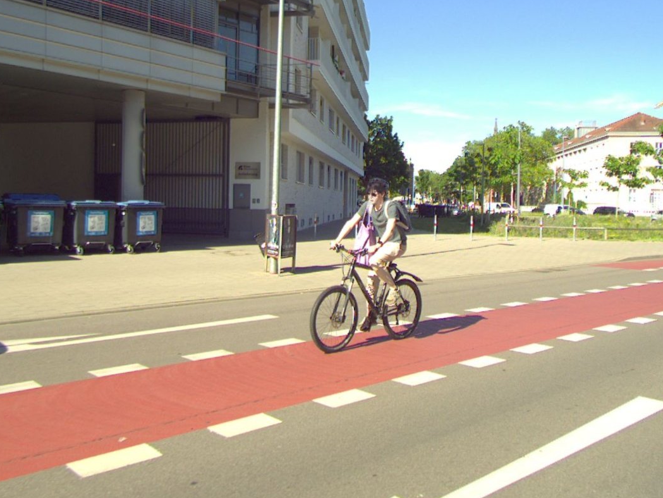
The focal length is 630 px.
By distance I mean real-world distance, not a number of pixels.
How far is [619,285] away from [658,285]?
73 centimetres

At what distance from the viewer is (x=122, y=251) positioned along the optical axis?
16106 mm

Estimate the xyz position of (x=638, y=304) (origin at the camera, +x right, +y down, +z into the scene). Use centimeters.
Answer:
(485, 84, 1043)

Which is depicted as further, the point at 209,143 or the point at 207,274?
the point at 209,143

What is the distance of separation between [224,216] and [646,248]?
15.1 m

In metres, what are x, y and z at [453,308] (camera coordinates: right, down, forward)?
(1.85, 0.86, 9.82)

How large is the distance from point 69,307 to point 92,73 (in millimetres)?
8358

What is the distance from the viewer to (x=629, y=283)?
44.0 feet

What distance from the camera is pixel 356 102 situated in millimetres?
47333

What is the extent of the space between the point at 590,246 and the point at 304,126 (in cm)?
1176

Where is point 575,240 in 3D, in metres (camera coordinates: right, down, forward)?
(9.54, -0.36, 25.44)

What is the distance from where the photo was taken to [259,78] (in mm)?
20029

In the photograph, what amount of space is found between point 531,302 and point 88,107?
16337mm

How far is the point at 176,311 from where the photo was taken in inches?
357

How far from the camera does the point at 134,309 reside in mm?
9236

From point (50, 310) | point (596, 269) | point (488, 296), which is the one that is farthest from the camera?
point (596, 269)

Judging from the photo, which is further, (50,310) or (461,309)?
(461,309)

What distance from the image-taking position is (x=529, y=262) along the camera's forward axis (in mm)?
18265

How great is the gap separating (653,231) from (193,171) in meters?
21.1

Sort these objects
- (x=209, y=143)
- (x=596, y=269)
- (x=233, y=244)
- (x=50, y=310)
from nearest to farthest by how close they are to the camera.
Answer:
(x=50, y=310)
(x=596, y=269)
(x=233, y=244)
(x=209, y=143)

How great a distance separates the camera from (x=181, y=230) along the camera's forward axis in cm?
2336

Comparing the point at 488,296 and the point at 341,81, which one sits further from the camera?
the point at 341,81

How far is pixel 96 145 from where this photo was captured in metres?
23.8
